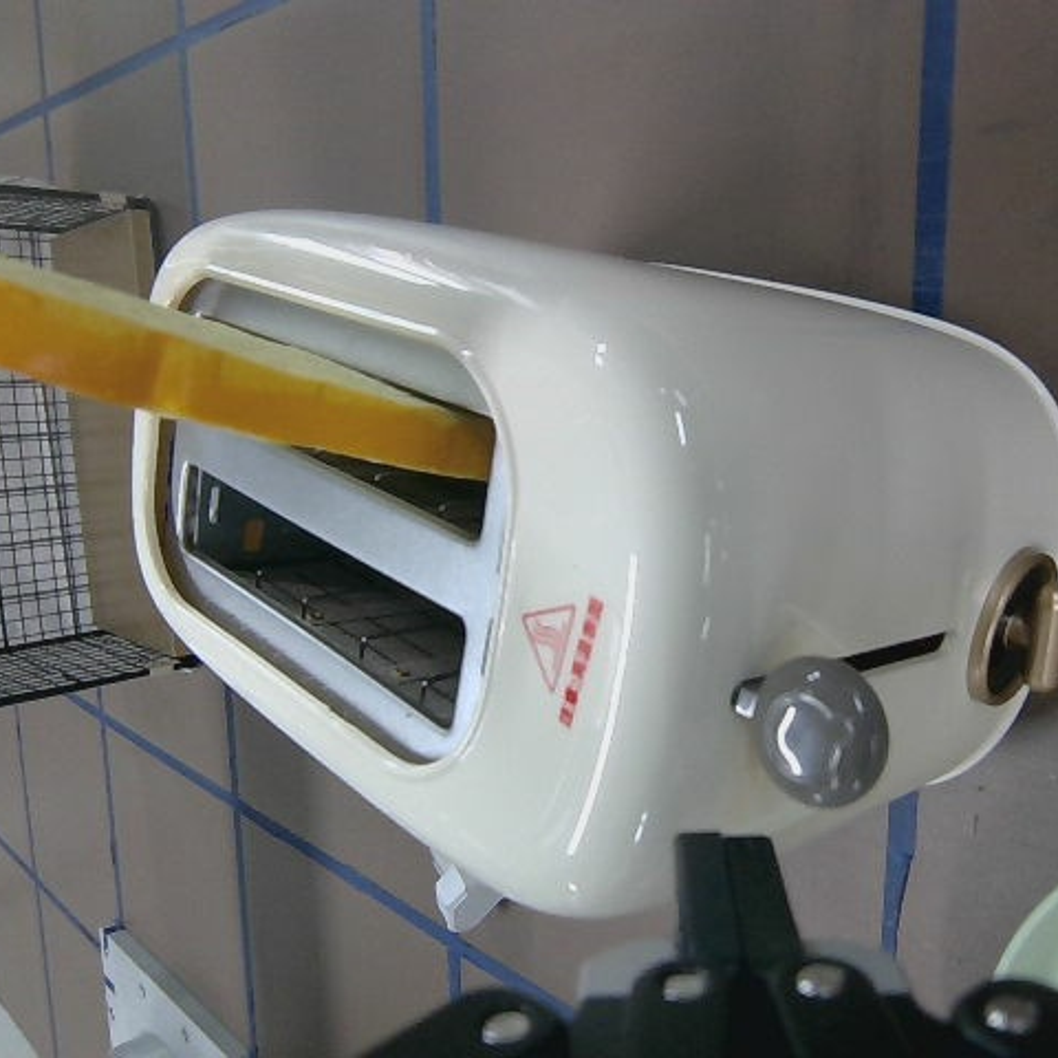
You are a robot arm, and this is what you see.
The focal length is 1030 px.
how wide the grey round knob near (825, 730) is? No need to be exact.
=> Approx. 2 centimeters
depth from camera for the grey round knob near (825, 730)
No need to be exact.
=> Approx. 17 centimeters
